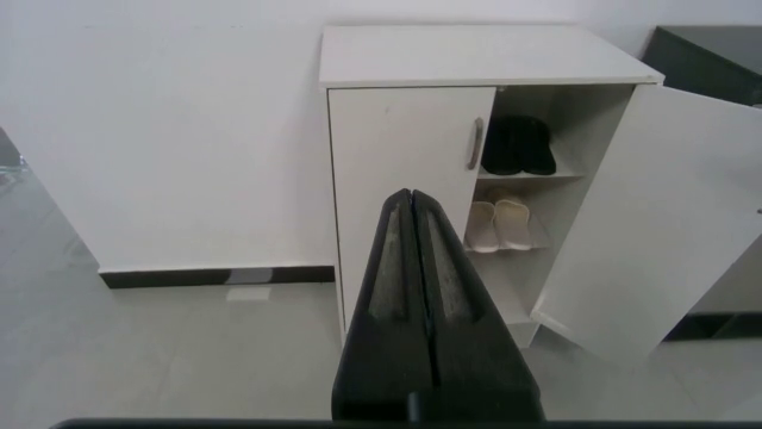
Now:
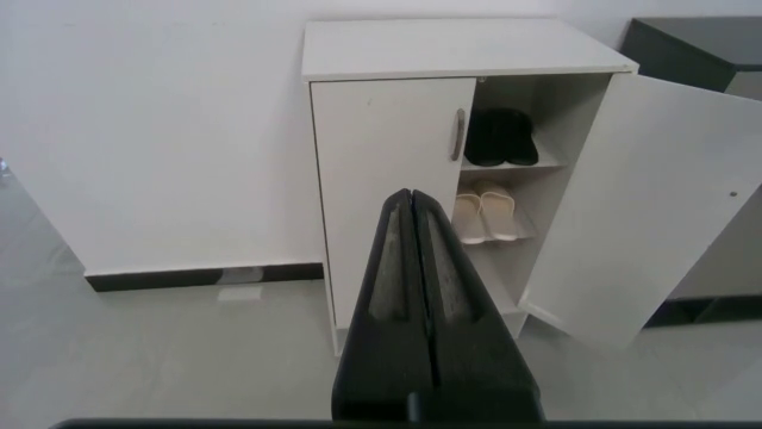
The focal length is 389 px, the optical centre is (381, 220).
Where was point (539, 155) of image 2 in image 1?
[557, 165]
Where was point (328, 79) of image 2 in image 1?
[345, 86]
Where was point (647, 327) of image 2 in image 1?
[666, 340]
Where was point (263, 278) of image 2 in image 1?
[272, 279]
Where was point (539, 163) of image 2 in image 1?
[557, 173]
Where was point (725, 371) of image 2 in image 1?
[744, 390]
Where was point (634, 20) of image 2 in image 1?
[657, 28]
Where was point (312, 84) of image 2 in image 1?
[330, 90]
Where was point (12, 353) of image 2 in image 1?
[26, 346]
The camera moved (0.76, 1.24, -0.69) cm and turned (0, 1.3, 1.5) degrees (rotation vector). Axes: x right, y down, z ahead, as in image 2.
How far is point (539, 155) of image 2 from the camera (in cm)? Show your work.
Same point in image 1: (557, 165)
Lens distortion: small
Corrected for the turn = (557, 165) rotated by (0, -1.3, -1.5) degrees = (545, 161)
Parallax in x = 545 - 539 = 6 px, too small to triangulate
Depth ≈ 72.6 cm
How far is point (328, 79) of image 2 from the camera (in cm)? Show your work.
Same point in image 1: (345, 86)
Lens distortion: small
Corrected for the turn = (345, 86) rotated by (0, -1.3, -1.5) degrees = (333, 87)
Parallax in y = 87 - 79 = 8 px, too small to triangulate
Depth ≈ 51.8 cm
